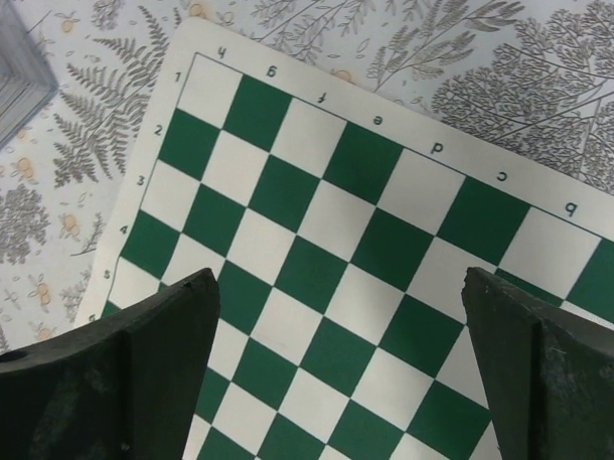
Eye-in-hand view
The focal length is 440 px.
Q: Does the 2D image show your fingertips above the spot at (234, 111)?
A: no
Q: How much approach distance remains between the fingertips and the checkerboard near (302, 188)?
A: 10.3 centimetres
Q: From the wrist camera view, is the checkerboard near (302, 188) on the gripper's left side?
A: yes
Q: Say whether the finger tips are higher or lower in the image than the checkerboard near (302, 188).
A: lower
